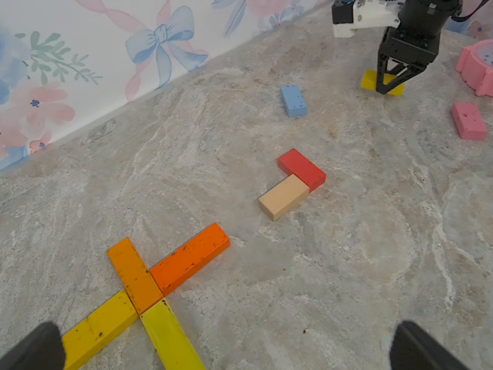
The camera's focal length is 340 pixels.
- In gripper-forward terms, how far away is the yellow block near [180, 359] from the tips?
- ~12.8cm.
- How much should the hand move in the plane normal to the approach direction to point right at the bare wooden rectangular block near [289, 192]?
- Right 7.3cm, then down 16.0cm.
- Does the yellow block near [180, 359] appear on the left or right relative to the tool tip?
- Left.
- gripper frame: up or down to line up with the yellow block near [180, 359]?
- Down.
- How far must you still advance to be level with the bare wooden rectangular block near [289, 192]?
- ~28.7cm.
